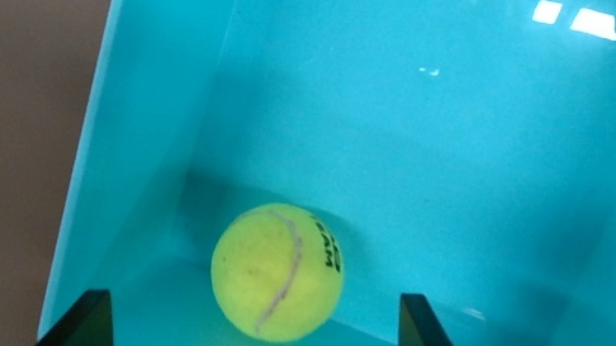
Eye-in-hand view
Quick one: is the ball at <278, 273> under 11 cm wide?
Yes.
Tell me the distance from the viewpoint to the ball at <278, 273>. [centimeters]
21.6 cm from the camera.
